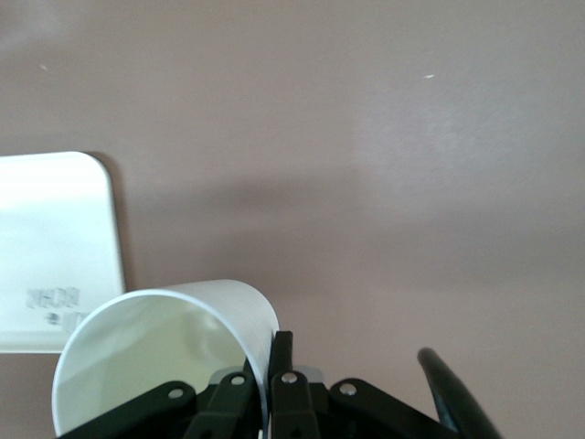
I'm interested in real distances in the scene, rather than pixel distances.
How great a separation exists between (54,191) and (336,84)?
316 mm

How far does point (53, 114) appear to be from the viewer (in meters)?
0.367

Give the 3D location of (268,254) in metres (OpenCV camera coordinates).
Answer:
(-0.027, 0.034, 0.360)

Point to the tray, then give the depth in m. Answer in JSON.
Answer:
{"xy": [46, 229], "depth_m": 0.384}

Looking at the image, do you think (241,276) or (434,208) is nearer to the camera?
(434,208)

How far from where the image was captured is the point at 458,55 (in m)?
0.311

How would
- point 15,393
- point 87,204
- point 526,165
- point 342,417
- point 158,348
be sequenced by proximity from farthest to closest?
1. point 15,393
2. point 87,204
3. point 526,165
4. point 158,348
5. point 342,417

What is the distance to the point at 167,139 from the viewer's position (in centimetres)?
35.5

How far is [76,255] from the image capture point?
385 mm

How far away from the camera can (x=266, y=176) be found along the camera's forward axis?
0.348 meters

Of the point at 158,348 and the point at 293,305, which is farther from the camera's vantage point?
the point at 293,305

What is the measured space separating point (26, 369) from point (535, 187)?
586mm

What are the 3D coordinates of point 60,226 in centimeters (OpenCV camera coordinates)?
(-25.4, 0.6, 38.2)

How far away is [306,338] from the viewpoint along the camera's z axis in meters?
0.367

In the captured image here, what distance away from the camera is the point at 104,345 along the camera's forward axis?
14.2 centimetres

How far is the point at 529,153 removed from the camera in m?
0.315

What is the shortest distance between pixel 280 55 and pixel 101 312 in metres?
0.278

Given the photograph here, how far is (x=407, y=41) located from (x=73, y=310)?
444mm
